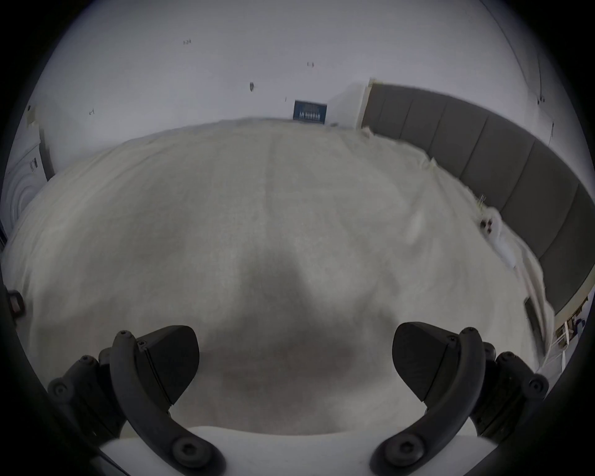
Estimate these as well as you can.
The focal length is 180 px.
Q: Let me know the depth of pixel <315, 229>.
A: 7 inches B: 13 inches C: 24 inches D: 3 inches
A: A: 7 inches
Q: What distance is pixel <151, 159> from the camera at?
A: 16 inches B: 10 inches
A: B: 10 inches
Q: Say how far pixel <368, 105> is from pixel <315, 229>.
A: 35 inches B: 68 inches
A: A: 35 inches
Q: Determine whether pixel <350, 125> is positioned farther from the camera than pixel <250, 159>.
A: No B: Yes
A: B: Yes
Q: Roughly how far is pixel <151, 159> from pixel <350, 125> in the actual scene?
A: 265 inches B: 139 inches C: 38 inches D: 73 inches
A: C: 38 inches
